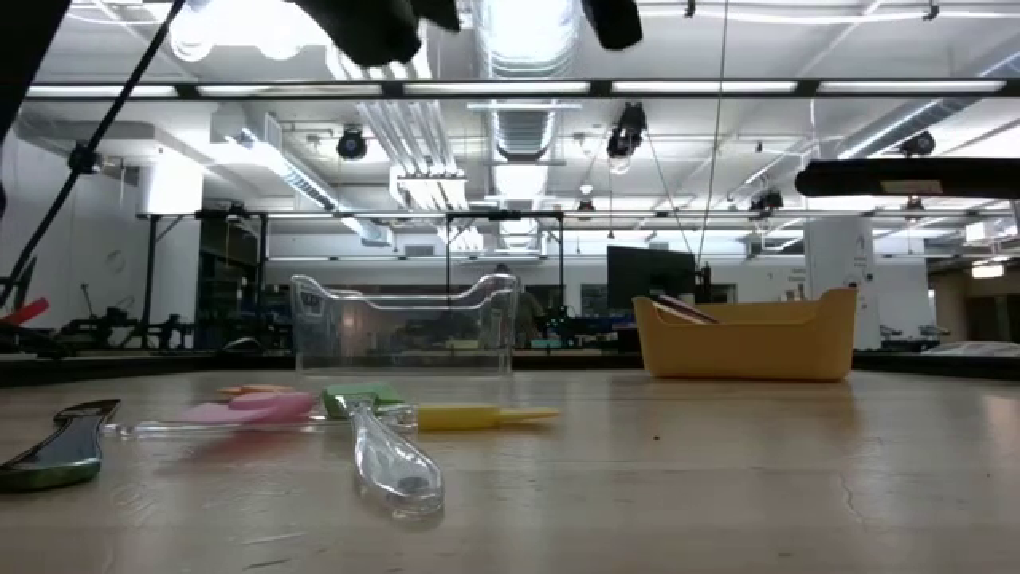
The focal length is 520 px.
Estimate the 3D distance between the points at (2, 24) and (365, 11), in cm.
27.7
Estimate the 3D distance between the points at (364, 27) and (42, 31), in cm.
26.9
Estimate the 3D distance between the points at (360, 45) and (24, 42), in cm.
26.4
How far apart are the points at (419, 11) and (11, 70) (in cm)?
31.4
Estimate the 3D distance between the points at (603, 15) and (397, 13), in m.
0.141
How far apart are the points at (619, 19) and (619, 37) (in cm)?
1.2
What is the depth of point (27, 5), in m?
0.361
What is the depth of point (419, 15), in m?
0.294
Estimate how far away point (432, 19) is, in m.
0.297
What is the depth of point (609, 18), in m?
0.348
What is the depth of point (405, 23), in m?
0.313
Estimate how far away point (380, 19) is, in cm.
29.6
